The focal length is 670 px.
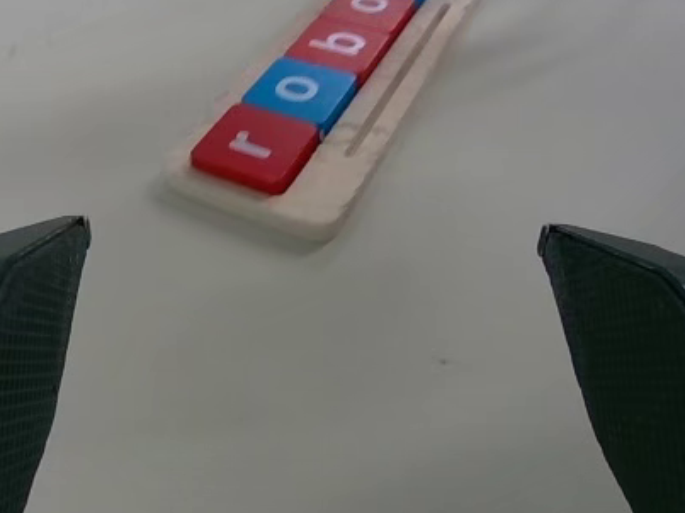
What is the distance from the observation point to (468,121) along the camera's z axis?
21.6 centimetres

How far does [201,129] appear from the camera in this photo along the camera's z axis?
0.20m

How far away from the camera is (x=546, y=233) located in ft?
0.33

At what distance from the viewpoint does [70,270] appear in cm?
8.9

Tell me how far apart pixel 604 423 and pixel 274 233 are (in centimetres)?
10.6

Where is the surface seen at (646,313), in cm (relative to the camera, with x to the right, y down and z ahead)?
(3.5, 0.6, 8.2)

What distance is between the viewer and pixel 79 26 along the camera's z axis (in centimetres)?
24.9

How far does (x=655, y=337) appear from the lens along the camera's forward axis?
0.264 ft

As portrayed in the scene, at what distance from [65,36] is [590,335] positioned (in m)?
0.22

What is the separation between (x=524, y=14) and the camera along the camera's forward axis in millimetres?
263

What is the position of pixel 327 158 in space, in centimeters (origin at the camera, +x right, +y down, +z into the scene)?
(-0.5, -2.8, 18.9)

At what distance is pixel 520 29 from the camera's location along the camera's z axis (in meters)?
0.26

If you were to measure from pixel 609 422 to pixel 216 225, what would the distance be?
0.12m

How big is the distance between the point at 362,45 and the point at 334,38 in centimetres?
1.0

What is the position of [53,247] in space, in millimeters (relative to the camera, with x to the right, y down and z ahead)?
(-37, -1, 82)

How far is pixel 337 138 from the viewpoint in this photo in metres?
0.20

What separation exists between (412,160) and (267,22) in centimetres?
9.5
